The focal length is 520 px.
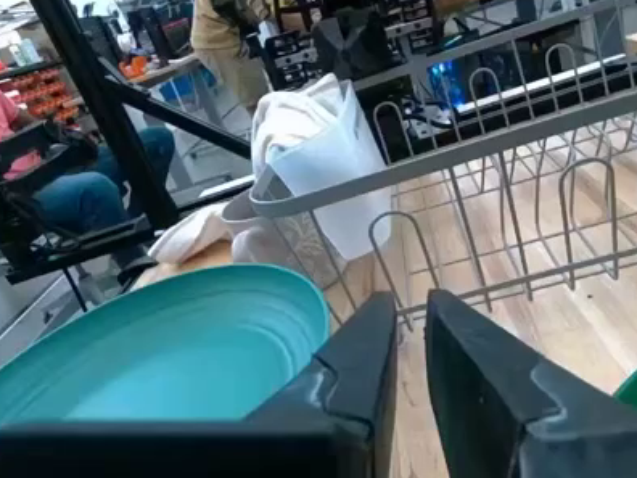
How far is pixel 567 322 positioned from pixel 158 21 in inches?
175.45

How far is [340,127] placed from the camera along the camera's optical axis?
15.22 inches

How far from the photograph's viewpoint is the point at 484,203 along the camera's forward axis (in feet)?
1.598

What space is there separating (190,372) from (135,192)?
0.517 meters

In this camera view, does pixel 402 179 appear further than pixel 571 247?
No

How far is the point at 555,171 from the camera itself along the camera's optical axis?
0.485 m

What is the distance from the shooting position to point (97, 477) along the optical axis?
1.42 inches

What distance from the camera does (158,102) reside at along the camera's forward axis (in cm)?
81.1

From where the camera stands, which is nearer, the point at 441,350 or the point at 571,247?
the point at 441,350

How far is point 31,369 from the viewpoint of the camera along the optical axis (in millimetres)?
388

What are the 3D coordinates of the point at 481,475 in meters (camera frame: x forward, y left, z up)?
(0.075, -0.024, -0.035)

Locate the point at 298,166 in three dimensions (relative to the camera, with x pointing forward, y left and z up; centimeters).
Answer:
(37.6, 1.3, 5.2)

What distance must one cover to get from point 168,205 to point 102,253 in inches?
6.02

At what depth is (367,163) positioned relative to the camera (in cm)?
43.0

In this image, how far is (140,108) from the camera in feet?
2.618

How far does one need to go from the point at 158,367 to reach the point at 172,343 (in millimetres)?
20

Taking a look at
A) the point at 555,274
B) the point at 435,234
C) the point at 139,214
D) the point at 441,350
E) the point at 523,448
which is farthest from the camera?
the point at 139,214

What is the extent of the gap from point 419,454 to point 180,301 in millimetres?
220

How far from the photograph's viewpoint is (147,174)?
0.825 m

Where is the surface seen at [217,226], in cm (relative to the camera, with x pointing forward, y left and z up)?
(70.6, 13.2, 1.7)

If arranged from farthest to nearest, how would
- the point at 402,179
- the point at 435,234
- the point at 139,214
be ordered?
the point at 139,214
the point at 435,234
the point at 402,179

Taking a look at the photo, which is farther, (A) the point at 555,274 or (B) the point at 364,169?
(B) the point at 364,169
